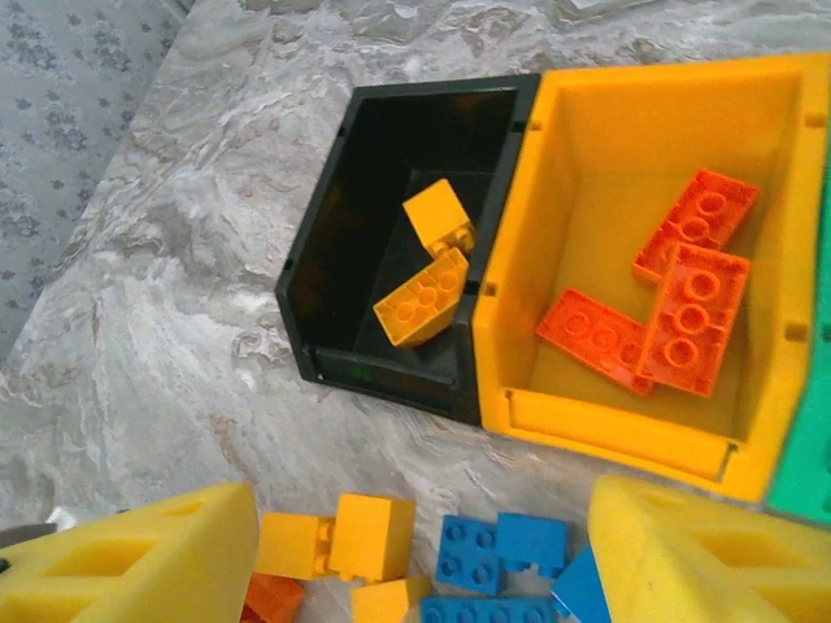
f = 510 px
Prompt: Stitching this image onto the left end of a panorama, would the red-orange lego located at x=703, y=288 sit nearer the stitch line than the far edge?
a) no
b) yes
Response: b)

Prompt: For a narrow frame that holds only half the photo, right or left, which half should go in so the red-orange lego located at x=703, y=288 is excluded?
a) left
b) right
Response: a)

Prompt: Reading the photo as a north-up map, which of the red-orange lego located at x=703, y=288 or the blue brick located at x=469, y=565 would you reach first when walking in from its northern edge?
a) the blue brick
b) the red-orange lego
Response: b)

